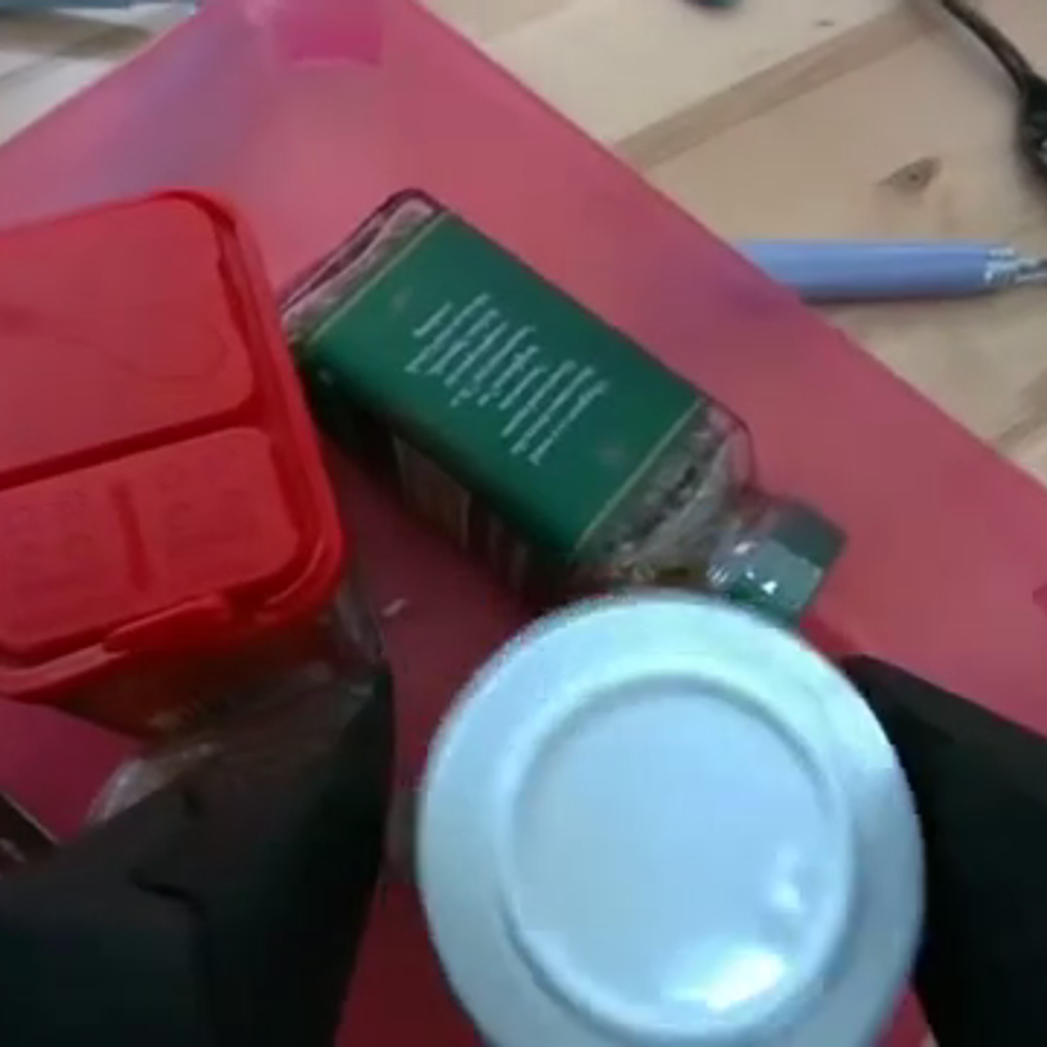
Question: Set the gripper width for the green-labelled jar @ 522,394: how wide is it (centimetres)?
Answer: about 4.8cm

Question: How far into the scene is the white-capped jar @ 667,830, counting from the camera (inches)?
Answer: about 3.1in

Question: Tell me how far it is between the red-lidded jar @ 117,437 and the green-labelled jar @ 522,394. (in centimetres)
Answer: about 7.1cm

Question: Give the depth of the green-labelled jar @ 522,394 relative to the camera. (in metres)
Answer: about 0.163m

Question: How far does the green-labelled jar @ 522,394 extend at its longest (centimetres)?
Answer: about 10.5cm

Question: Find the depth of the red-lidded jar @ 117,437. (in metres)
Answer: about 0.114m

